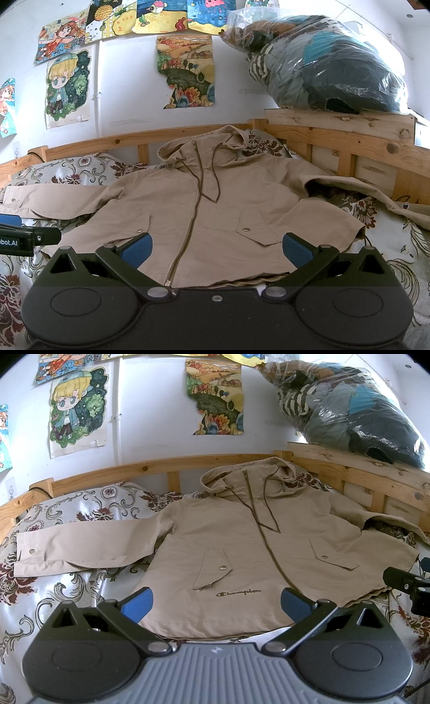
For this image, determine the depth of the beige hooded jacket at pixel x=204, y=215. Report lengths in centimetres. Format: JSON
Answer:
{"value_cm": 45.5}
I need to know: is point x=78, y=83 over 30 centimeters from the camera? Format: JSON
Answer:
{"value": true}
What is the Euclidean distance between point x=65, y=76 and the wooden bed rail at pixel x=336, y=140 in centimetres? Format: JSON
Answer:
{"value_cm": 110.5}
What's the length of the vector from the beige hooded jacket at pixel x=204, y=215 to point x=78, y=83 in centimetres? Format: JSON
Answer:
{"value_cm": 82.0}
